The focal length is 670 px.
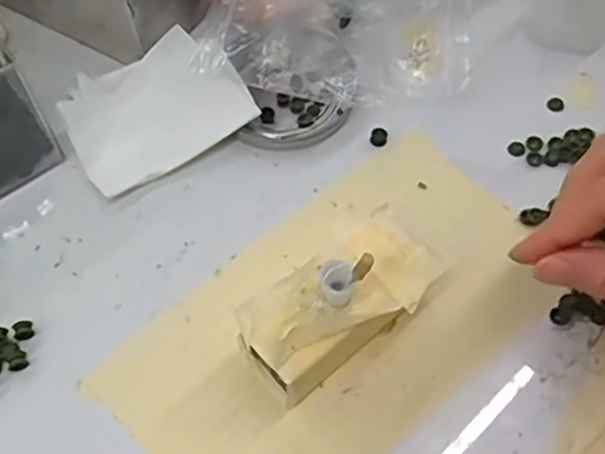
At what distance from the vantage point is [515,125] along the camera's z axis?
34.5 cm

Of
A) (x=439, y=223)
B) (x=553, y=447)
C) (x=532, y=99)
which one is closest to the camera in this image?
(x=553, y=447)

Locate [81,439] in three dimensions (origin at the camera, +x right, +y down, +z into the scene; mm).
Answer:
(-91, 88, 271)

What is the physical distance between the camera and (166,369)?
284mm

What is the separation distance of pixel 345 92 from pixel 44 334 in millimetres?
190

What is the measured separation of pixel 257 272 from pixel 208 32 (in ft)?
0.44

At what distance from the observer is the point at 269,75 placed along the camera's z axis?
1.107ft

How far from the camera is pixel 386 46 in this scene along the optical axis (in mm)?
369

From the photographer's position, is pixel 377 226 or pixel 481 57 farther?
pixel 481 57

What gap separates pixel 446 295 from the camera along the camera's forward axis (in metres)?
0.30

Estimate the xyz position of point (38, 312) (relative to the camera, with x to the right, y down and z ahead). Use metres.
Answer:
(-0.119, 0.039, 0.298)

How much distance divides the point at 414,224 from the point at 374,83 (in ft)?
0.27

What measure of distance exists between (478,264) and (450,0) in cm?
16.8

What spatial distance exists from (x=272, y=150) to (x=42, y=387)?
0.16m

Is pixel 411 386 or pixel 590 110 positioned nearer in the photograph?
pixel 411 386

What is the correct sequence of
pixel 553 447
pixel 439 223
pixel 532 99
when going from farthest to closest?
pixel 532 99 > pixel 439 223 > pixel 553 447

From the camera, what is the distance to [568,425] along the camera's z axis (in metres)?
0.27

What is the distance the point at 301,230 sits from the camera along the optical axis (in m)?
0.32

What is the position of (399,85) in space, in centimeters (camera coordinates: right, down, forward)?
(5.1, -7.5, 35.3)

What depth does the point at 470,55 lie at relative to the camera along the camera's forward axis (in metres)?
0.35

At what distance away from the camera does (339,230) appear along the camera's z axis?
281 millimetres

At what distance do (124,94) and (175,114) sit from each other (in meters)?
0.03

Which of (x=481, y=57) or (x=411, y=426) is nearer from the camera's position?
(x=411, y=426)
